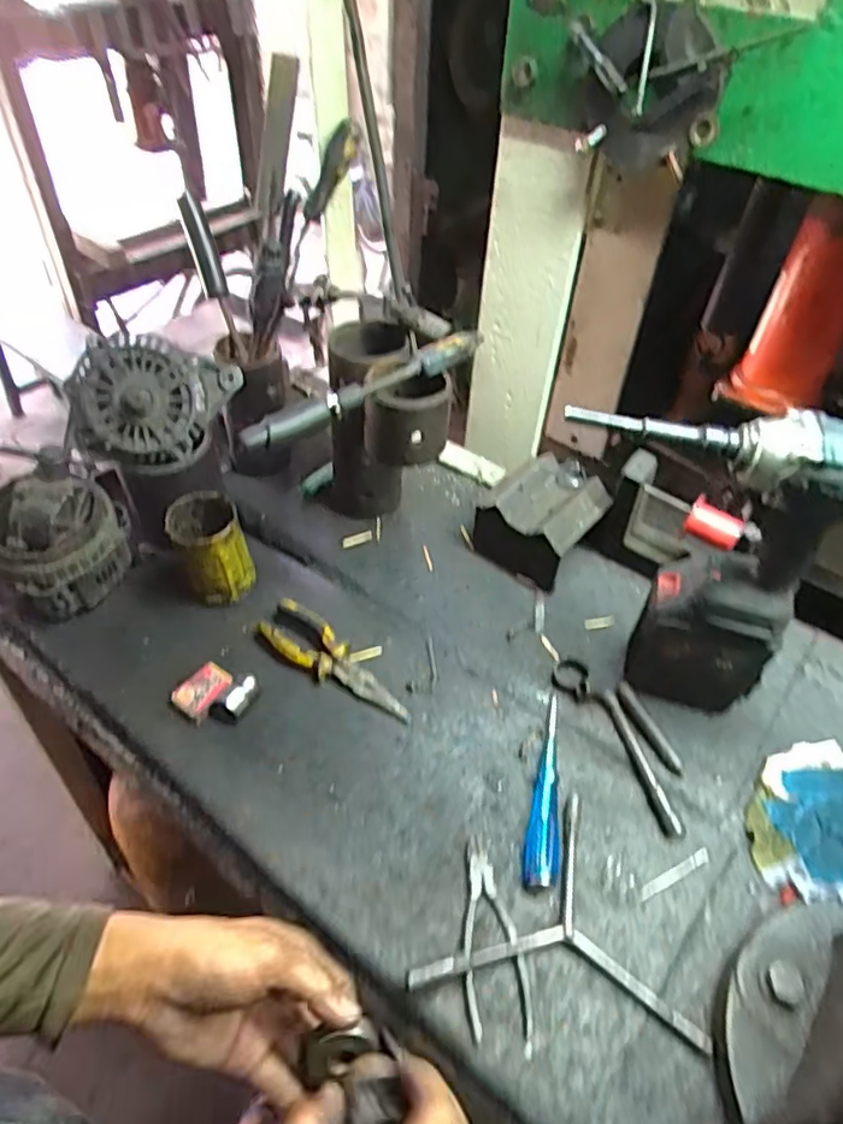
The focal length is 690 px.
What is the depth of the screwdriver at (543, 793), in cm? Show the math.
Opposite edges: (550, 696), (550, 888)
True size across the line of sight ~ 17.9 cm
Size in the image = 888 - 696 = 192 px
Distance from the camera = focal length * true size / size in the image = 690 * 17.9 / 192 = 64.3 cm
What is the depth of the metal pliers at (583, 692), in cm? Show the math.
Opposite edges: (557, 662), (684, 833)
True size across the line of sight ~ 21.0 cm
Size in the image = sqrt((684 - 557)**2 + (833 - 662)**2) = 213 px
Distance from the camera = focal length * true size / size in the image = 690 * 21.0 / 213 = 68.0 cm
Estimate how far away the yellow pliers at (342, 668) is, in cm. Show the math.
Opposite edges: (255, 629), (408, 711)
True size across the line of sight ~ 18.3 cm
Size in the image = sqrt((408 - 255)**2 + (711 - 629)**2) = 174 px
Distance from the camera = focal length * true size / size in the image = 690 * 18.3 / 174 = 72.6 cm
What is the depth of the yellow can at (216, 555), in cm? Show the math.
Opposite edges: (187, 494), (237, 601)
True size across the line of sight ~ 13.5 cm
Size in the image = sqrt((237 - 187)**2 + (601 - 494)**2) = 118 px
Distance from the camera = focal length * true size / size in the image = 690 * 13.5 / 118 = 78.9 cm
